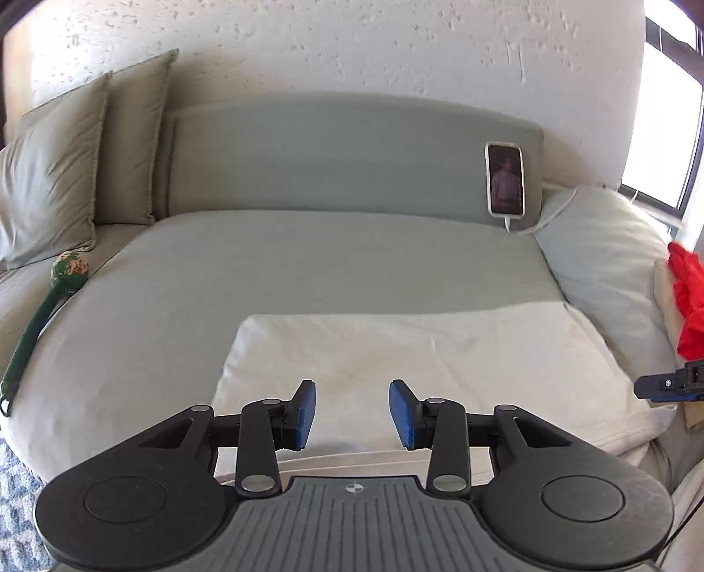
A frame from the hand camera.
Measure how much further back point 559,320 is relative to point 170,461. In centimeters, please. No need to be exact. 28 centimeters
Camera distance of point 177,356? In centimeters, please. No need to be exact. 28 centimeters
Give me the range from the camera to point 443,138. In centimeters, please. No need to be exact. 57 centimeters
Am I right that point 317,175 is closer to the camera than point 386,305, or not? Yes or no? no
